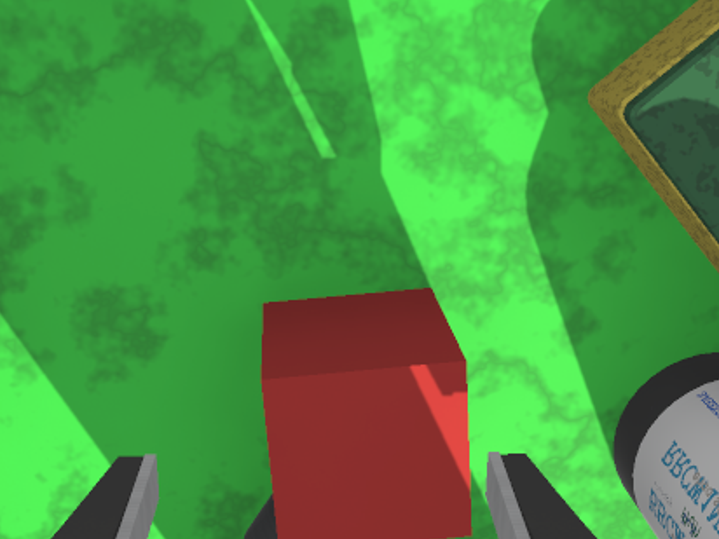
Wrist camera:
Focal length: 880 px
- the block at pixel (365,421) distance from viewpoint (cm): 20.1
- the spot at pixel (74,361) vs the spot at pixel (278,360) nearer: spot at pixel (278,360)
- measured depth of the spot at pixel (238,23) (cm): 21.3
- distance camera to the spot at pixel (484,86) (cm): 22.4
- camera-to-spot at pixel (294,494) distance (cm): 20.5
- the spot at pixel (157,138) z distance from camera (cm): 22.0
